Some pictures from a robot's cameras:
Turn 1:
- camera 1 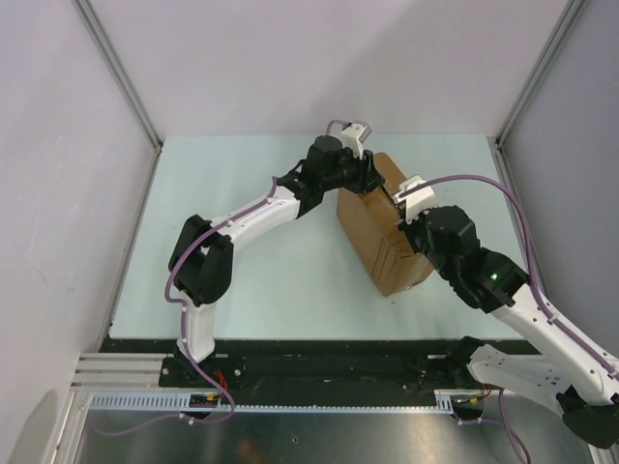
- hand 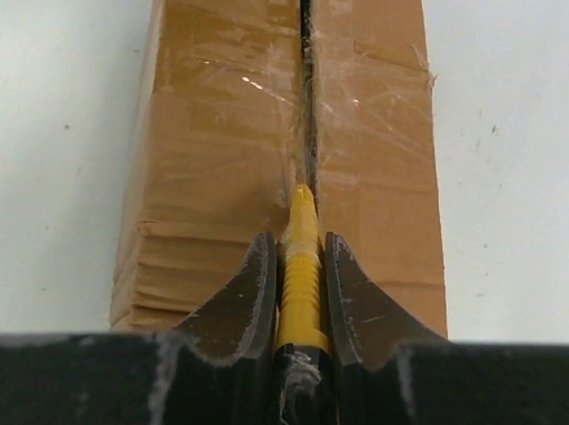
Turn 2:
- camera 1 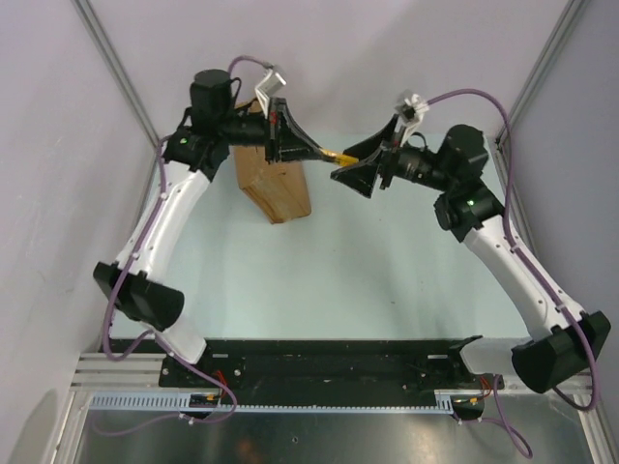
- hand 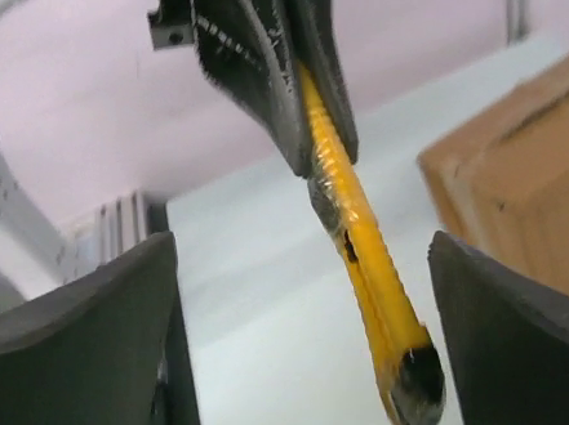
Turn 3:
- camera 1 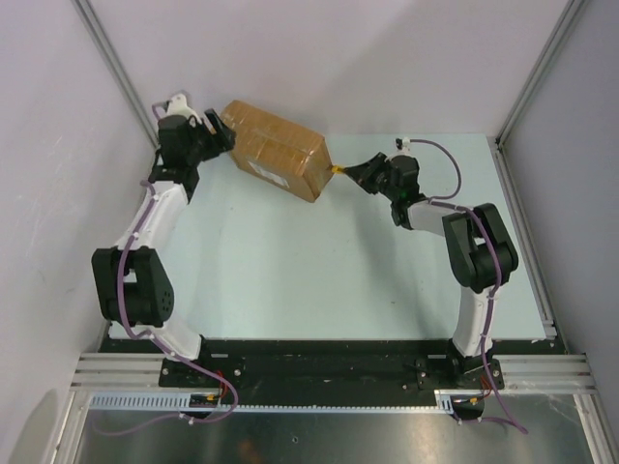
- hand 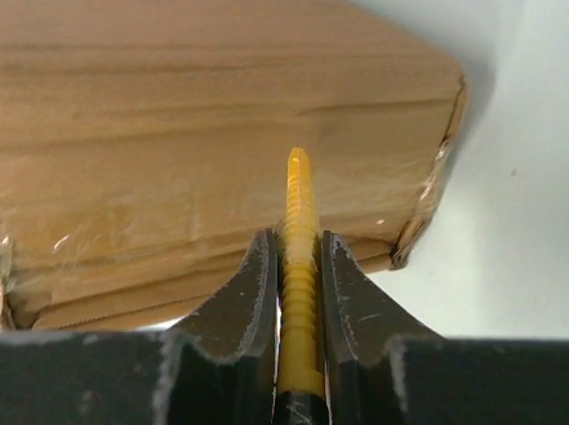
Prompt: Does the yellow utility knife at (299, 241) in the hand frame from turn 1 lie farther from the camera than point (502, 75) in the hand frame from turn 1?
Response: no

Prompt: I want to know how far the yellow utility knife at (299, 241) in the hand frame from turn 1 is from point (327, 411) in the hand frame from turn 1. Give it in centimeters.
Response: 5.2 centimeters

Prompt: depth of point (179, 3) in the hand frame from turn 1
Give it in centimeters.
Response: 24.6 centimeters

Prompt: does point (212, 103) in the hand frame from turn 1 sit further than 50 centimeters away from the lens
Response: no

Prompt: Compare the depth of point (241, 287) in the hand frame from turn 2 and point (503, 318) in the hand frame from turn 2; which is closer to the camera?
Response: point (503, 318) in the hand frame from turn 2

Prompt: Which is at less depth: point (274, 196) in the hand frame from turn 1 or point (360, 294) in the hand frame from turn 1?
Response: point (360, 294) in the hand frame from turn 1

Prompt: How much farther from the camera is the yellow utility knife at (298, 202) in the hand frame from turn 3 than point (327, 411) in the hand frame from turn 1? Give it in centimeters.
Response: 6.9 centimeters

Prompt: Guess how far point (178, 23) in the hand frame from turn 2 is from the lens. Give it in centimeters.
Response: 21.9 centimeters

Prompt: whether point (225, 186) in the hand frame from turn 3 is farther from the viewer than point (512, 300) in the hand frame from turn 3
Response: no

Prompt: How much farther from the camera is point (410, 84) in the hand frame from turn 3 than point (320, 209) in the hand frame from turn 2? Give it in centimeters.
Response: 4.3 centimeters

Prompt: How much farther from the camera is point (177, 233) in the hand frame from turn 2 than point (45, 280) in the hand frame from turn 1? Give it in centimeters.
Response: 42.3 centimeters

